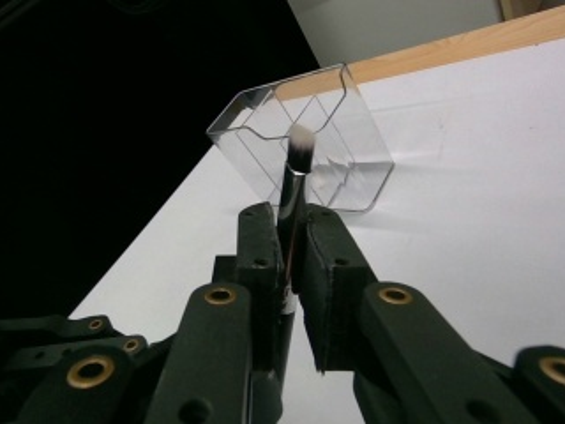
**Question:** Is pixel (417,119) more distant from the camera than 0.7 meters?
**Answer:** No

**Question:** Does the camera see pixel (255,280) from a shorter distance than pixel (309,221)?
**Answer:** Yes

**Question:** Measured from the camera, is the thin makeup brush near (295,174) farther than pixel (527,108)?
**Answer:** No

**Question:** How far does the camera sit from pixel (475,62), in m? Just the number.
**Answer:** 0.375

**Question:** Which has more distance from the camera: pixel (535,211) or pixel (180,373)?
**Answer:** pixel (535,211)

